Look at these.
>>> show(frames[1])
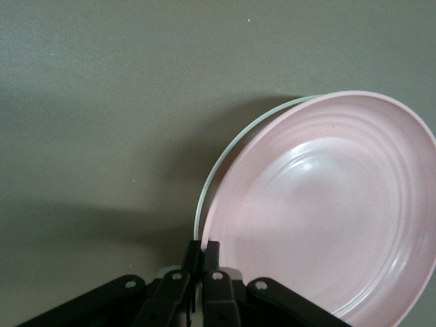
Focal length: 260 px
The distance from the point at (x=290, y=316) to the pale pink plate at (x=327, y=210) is 130 millimeters.
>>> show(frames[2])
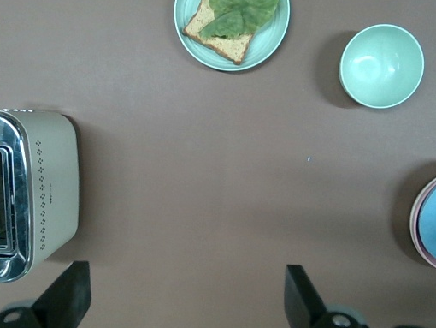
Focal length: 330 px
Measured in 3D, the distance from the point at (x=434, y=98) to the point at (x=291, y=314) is 609 millimeters.
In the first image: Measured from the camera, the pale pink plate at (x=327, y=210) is 206 millimeters away.
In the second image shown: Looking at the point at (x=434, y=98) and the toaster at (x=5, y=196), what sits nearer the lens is the toaster at (x=5, y=196).
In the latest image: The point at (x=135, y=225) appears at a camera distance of 638 millimeters.
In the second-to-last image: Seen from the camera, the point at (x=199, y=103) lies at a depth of 189 millimeters.
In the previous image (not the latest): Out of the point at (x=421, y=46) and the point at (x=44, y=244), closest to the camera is the point at (x=44, y=244).
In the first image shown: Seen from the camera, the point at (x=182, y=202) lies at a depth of 200 millimeters.
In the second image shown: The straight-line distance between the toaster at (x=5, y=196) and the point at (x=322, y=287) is 567 millimeters.
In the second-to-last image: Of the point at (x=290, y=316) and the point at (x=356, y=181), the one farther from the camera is the point at (x=356, y=181).
